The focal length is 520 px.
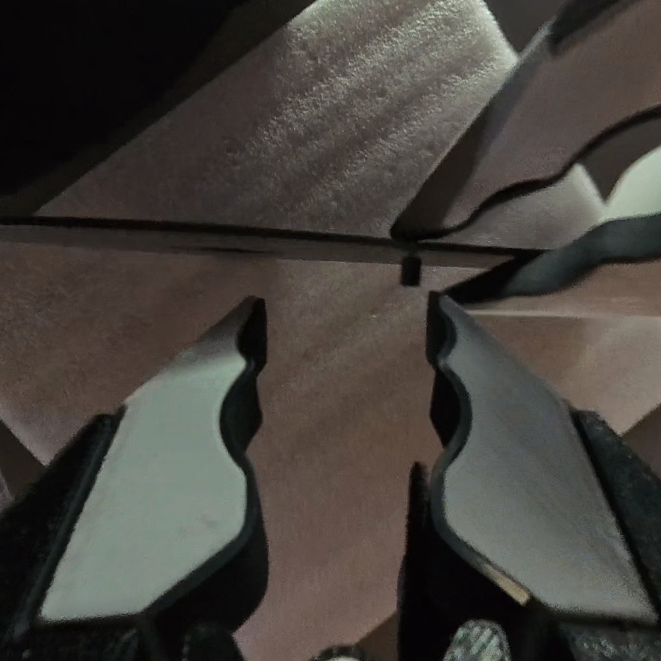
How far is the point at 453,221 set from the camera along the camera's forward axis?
0.425 ft

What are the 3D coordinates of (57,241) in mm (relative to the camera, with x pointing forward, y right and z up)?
(131, -66, 21)

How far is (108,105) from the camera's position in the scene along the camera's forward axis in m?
0.23

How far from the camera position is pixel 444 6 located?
0.865ft

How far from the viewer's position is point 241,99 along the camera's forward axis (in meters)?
0.26

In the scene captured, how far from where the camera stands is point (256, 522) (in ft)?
0.24

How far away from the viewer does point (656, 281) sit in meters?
0.12

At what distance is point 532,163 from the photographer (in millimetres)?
111

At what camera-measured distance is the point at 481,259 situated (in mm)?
146

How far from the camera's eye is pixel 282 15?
0.26m
